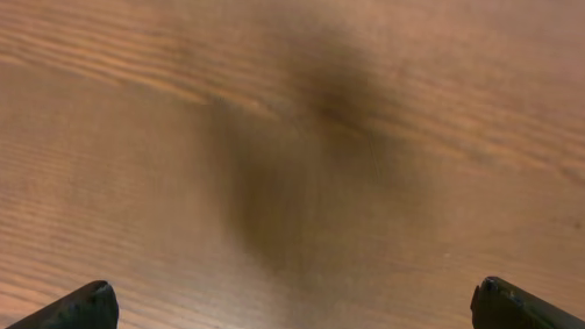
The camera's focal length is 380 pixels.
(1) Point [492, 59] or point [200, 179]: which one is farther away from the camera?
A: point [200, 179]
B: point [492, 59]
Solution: B
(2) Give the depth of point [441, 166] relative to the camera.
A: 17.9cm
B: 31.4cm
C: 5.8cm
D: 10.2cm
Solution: B
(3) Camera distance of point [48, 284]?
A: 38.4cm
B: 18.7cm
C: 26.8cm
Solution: C
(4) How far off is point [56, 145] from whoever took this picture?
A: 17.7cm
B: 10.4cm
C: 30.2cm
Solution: C
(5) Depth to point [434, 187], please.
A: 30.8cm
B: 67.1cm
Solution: A
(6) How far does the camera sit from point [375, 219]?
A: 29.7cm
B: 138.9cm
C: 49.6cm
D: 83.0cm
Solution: A
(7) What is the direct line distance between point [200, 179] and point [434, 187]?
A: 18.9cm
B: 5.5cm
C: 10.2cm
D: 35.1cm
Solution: A
